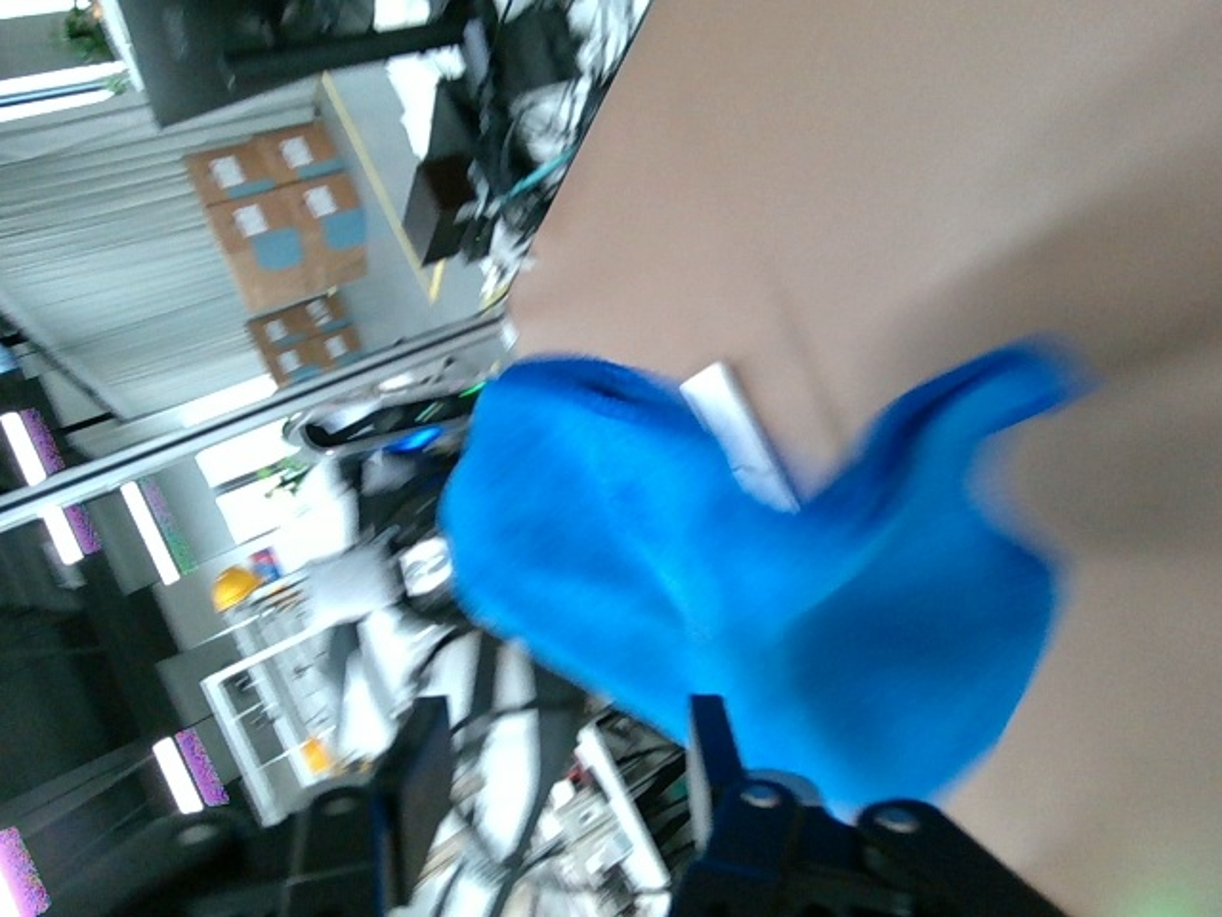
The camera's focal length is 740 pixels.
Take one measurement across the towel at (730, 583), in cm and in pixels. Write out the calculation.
Actual size ≈ 21.0 cm
Endpoints: (457, 592), (1053, 573)
Size in the image = √((1053 - 457)² + (592 - 573)²) = 596 px
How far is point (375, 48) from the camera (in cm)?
97.0
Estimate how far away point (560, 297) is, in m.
1.139
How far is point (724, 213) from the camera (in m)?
0.715
